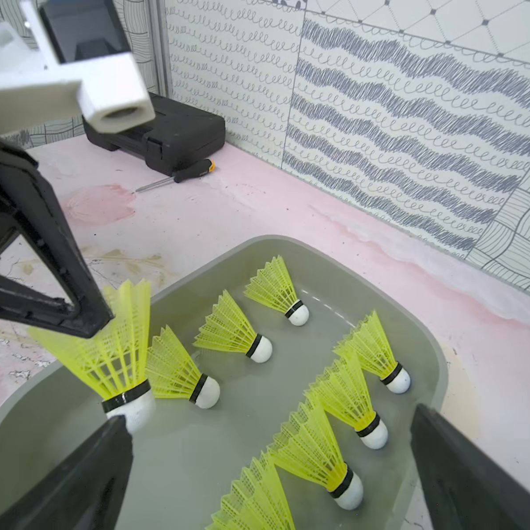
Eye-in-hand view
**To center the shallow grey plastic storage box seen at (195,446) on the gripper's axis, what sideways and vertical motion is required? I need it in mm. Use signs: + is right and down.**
(-68, 170)

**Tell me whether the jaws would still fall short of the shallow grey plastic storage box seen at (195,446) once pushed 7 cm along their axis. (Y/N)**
Y.

